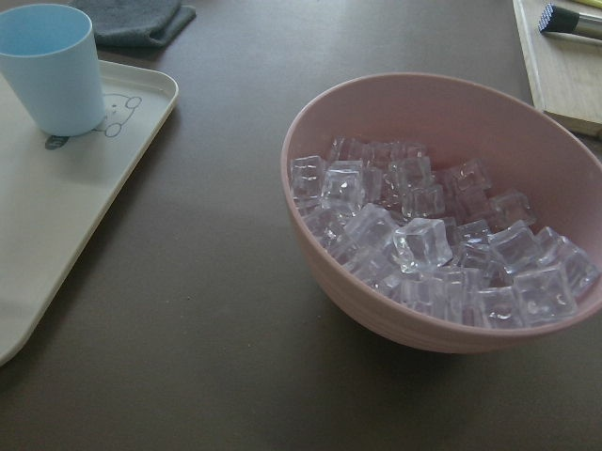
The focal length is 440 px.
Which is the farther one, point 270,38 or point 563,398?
point 270,38

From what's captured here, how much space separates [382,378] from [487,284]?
0.265 feet

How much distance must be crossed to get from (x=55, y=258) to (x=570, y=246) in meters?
0.312

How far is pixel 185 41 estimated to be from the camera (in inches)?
19.45

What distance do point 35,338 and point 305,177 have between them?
0.604ft

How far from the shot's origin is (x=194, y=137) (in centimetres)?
38.5

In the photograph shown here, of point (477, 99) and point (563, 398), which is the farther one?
point (477, 99)

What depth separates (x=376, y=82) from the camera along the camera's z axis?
29.0 cm

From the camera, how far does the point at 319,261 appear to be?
0.202 metres

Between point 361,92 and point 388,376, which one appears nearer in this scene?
point 388,376

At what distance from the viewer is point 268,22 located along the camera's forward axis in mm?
540

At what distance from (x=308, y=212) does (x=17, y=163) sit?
0.812 ft

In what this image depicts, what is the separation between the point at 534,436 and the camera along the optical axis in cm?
24.0

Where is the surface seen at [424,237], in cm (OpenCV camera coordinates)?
(6.9, 0.5, 24.6)

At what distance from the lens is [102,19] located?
494 mm

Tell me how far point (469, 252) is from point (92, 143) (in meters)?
0.306

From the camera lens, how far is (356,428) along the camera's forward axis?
0.236 metres

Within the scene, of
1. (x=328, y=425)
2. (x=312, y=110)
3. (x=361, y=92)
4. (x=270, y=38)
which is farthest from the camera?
(x=270, y=38)

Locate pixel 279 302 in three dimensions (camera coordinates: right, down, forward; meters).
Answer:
(-0.014, 0.048, 0.284)

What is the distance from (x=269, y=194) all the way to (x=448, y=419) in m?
0.200

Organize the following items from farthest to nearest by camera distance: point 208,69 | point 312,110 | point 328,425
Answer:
point 208,69 > point 312,110 > point 328,425

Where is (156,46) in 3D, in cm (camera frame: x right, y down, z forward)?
(-15.7, -19.7, 47.5)

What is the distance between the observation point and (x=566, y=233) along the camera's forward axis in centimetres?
26.1
